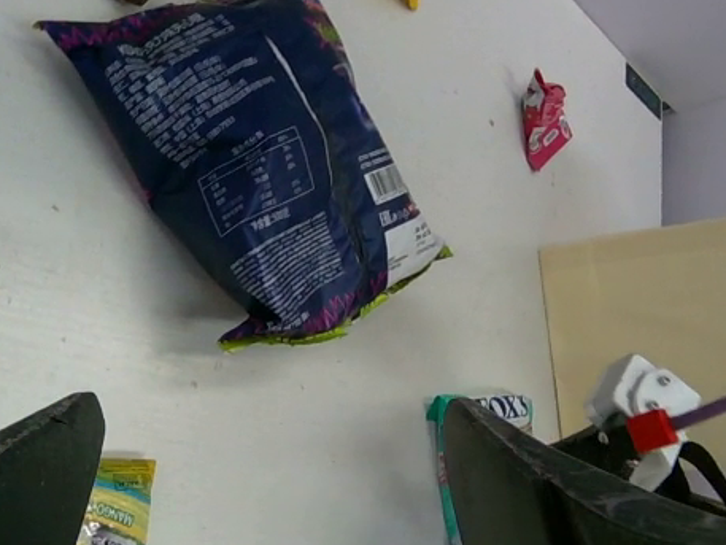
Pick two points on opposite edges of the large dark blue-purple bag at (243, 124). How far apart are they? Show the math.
Actual size ≈ 19.6 cm
Endpoints: (176, 7), (354, 319)
Size in the image = √((354 − 176)² + (319 − 7)²) = 359 px
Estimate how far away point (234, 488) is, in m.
0.376
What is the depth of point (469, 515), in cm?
12.5
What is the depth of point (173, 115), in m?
0.307
